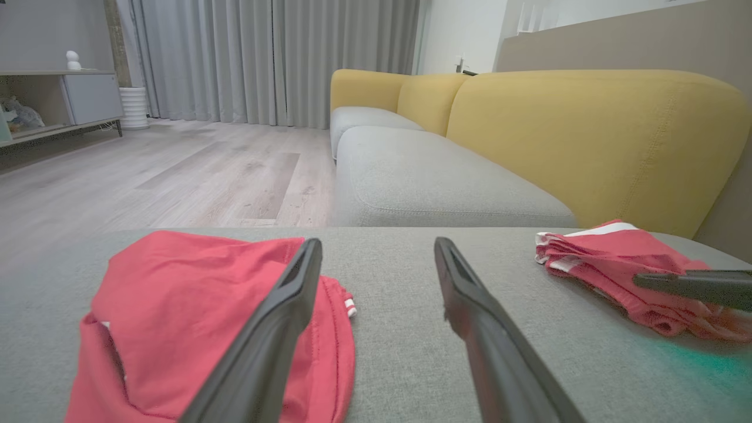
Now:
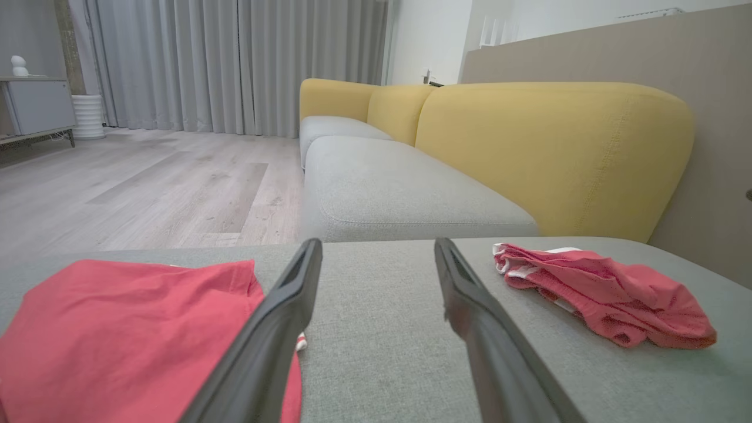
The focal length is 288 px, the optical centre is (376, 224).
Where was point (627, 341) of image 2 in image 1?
[668, 330]
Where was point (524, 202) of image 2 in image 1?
[560, 195]
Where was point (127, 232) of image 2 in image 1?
[172, 216]
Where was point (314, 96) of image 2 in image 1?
[345, 87]
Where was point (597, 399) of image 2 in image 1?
[634, 378]
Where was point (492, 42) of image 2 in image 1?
[530, 29]
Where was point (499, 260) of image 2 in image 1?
[539, 250]
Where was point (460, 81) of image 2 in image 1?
[496, 69]
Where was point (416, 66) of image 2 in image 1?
[449, 55]
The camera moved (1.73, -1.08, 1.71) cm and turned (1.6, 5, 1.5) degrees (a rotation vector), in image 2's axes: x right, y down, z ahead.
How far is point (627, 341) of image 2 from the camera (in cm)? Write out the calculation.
In image 1: (668, 330)
Lens distortion: too large to triangulate
Depth ≈ 24.9 cm
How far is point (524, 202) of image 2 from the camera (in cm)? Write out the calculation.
In image 1: (560, 195)
Lens distortion: small
Corrected for the turn = (560, 195) rotated by (-1.6, -5, -1.5) degrees = (525, 200)
Shift in y = 200 − 202 = -2 px, too small to triangulate
Depth ≈ 82.9 cm
